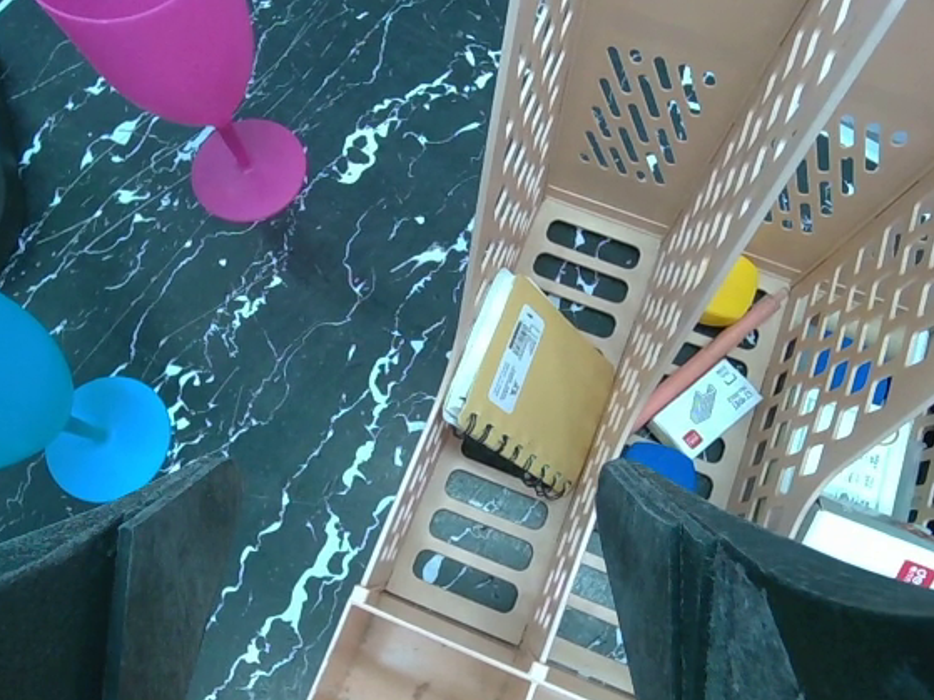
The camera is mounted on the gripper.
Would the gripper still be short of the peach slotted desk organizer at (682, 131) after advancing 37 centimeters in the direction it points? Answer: no
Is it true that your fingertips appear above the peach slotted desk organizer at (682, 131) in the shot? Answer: No.
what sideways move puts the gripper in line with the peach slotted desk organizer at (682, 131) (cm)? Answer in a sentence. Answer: Measured sideways from the fingers, the position of the peach slotted desk organizer at (682, 131) is 12.9 centimeters to the right.
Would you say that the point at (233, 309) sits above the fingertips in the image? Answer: Yes.
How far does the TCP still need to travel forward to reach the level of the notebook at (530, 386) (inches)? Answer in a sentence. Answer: Depth-wise, along the approach, the notebook at (530, 386) lies in front of the fingers by 4.9 inches.
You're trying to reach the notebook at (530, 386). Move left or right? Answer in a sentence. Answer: Horizontally, the notebook at (530, 386) is offset from the gripper to the right.
